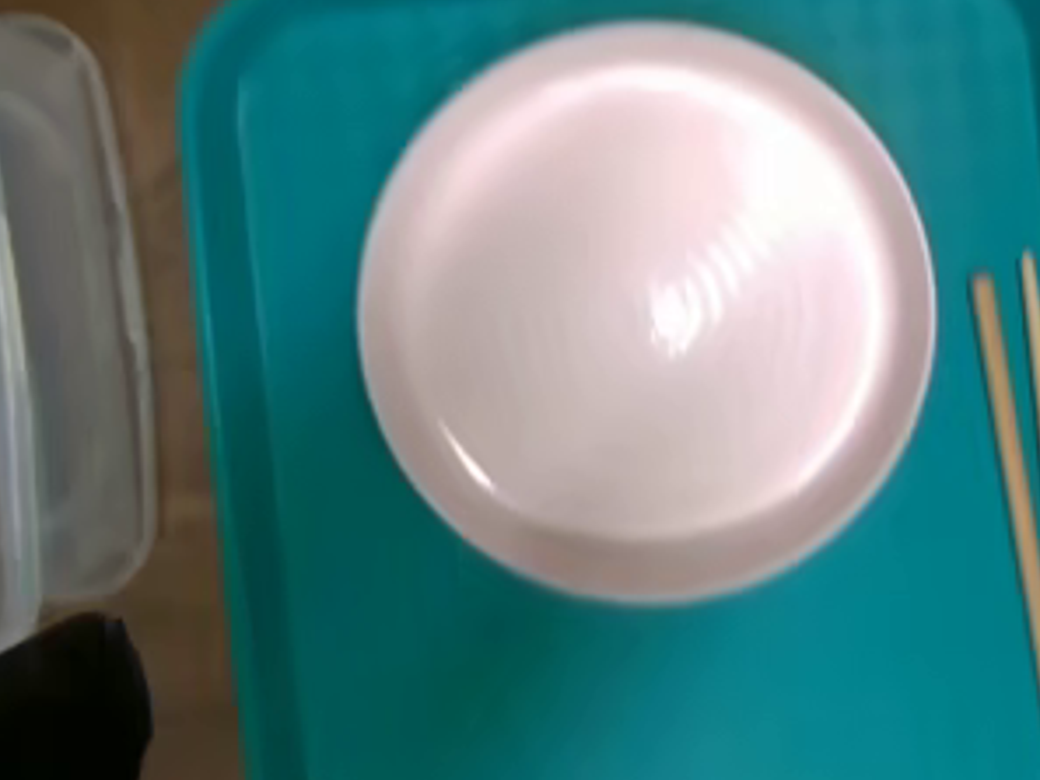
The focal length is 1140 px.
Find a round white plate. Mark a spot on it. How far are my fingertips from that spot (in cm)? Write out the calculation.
Where the fingertips would meet: pixel (677, 677), depth ≈ 9.5 cm
Round white plate: pixel (653, 285), depth ≈ 38.5 cm
Ahead = object depth − fingertip depth = 38.5 − 9.5 = 29.0 cm
Right of the fingertips ≈ -1.1 cm
Down from the fingertips ≈ -3.0 cm
Total distance = √(ahead² + right² + down²) = √(29.0² + (-1.1)² + (-3.0)²) = 29.2 cm
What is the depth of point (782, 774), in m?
0.39
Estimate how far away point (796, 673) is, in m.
0.39
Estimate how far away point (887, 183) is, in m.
0.38
